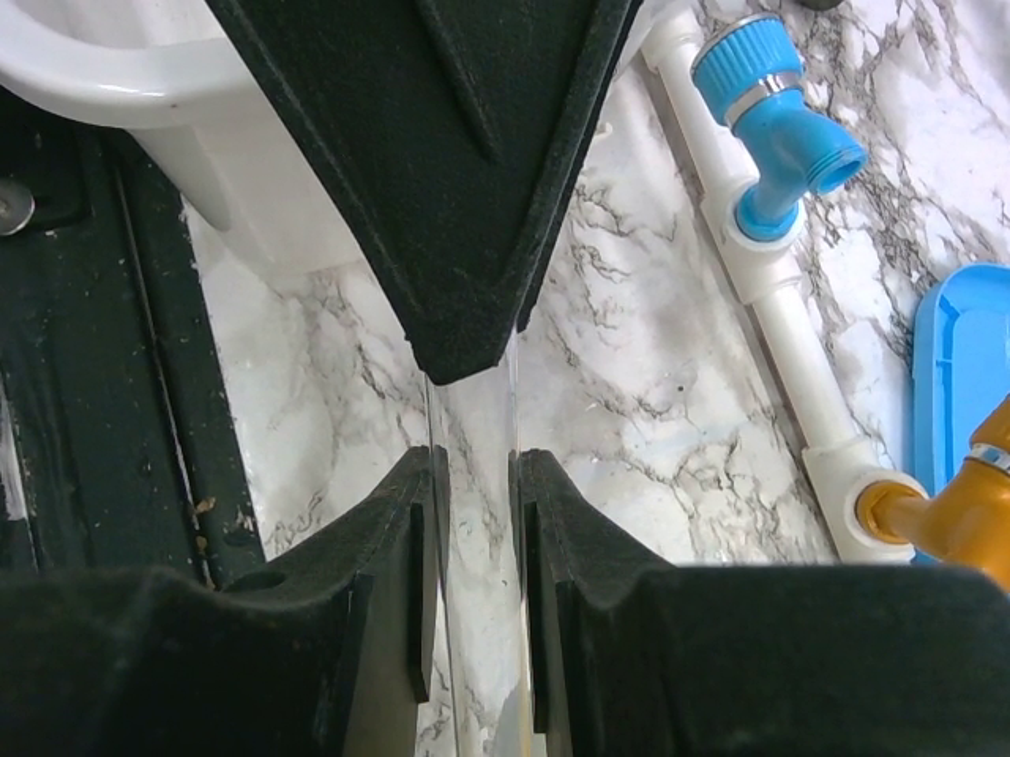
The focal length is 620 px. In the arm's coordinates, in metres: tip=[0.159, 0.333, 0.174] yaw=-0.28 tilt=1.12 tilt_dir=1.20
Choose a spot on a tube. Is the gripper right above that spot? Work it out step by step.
Tube: at (471, 568)
Going straight down, the gripper lands at: (483, 463)
Offset right in the picture ~ -0.005 m
Offset up in the picture ~ -0.023 m
Picture right, in the arm's axes = (cos(yaw), sin(yaw)) = (cos(-0.28), sin(-0.28)) = (0.961, -0.276)
Picture up, in the arm's axes = (-sin(yaw), cos(yaw)) = (0.276, 0.961)
Move = offset right * picture right + offset up * picture up = -0.005 * (0.961, -0.276) + (-0.023) * (0.276, 0.961) = (-0.011, -0.021) m
Goal = tip + move = (0.159, 0.333) + (-0.011, -0.021) = (0.148, 0.312) m
Distance to move = sqrt((-0.011)**2 + (-0.021)**2) = 0.024 m
Lined up (within 0.02 m)? 0.024 >= 0.02, so no
